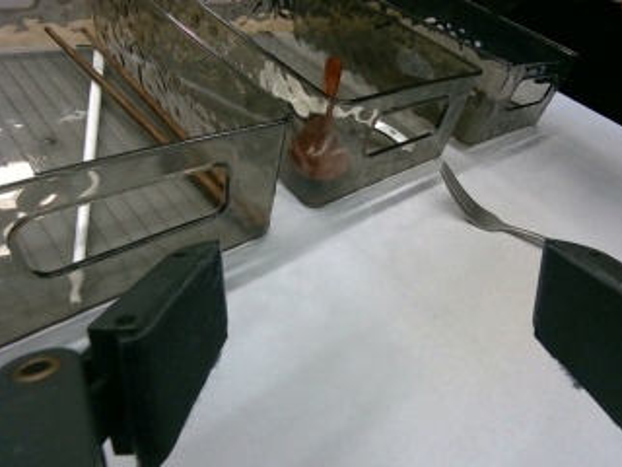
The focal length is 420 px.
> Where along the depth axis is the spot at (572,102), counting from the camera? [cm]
52.0 cm.
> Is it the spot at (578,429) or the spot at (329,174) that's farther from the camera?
The spot at (329,174).
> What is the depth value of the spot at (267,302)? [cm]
21.5 cm.
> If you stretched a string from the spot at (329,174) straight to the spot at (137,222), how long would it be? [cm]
11.1 cm.
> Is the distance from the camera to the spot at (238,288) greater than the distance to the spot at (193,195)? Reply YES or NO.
NO.
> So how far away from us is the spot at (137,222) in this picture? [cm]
23.6 cm.
